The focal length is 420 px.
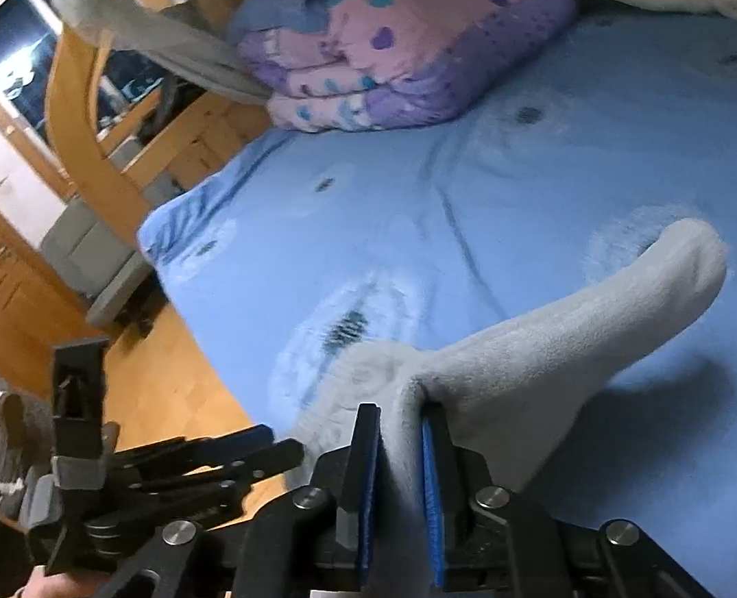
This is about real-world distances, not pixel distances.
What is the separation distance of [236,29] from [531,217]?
0.931 m

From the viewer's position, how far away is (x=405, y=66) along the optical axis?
575 mm

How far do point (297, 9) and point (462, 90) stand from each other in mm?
357

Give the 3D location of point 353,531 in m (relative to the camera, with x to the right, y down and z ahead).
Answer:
(-0.003, 0.044, 0.071)

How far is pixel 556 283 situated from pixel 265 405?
299 mm

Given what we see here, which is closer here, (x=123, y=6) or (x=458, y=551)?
(x=458, y=551)

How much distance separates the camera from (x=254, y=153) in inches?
41.27

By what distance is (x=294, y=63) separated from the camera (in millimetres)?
807

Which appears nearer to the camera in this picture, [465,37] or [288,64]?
[465,37]

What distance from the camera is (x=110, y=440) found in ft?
4.705

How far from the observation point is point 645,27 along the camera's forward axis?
1.743 feet

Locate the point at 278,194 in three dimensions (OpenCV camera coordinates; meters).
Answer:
(-0.182, -0.210, 0.818)

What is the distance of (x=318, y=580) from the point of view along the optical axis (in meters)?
0.065

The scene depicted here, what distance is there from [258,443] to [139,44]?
100.4 cm

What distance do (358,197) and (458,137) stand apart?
6.84 inches

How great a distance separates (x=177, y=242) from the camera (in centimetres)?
94.3

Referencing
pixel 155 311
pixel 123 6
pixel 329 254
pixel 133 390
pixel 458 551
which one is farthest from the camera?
pixel 155 311

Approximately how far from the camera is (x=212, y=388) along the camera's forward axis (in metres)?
1.305

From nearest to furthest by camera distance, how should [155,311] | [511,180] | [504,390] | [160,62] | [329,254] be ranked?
[504,390] → [511,180] → [329,254] → [160,62] → [155,311]

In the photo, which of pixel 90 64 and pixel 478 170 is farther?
pixel 90 64

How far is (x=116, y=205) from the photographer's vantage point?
35.76 inches

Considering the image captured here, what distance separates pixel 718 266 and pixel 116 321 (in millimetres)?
2763

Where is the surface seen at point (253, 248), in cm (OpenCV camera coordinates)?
(-20.0, -8.6, 70.7)
